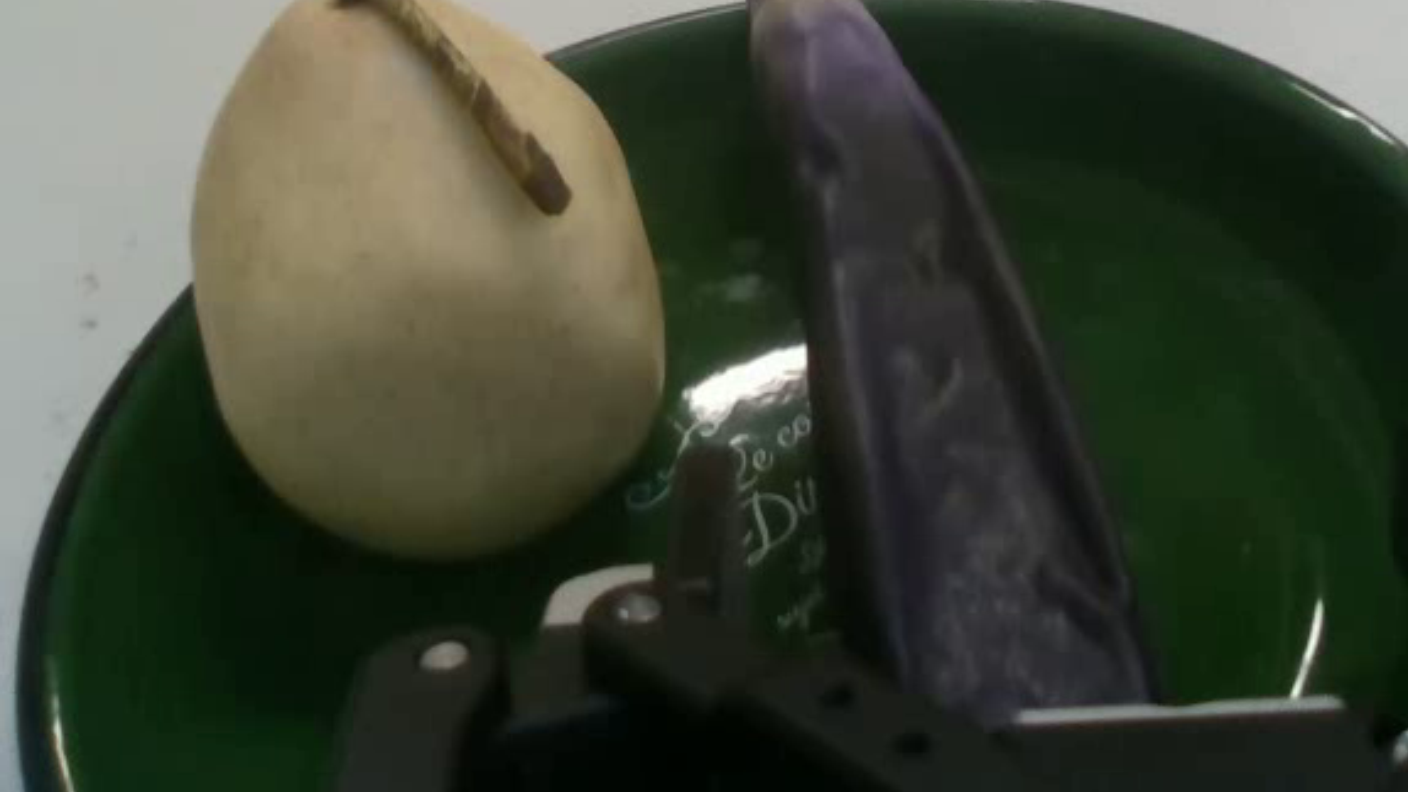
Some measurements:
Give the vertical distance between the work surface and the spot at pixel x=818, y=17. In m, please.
0.047m.
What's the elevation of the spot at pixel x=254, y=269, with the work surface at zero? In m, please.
0.070m.
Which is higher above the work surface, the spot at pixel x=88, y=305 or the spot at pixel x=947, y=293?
The spot at pixel x=947, y=293.
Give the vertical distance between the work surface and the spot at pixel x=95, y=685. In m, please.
0.029m.
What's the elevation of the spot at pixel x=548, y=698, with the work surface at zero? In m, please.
0.086m.
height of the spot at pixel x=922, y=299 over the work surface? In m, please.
0.040m.
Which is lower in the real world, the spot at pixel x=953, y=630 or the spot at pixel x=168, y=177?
The spot at pixel x=168, y=177.
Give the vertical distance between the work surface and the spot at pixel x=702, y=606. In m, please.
0.086m.
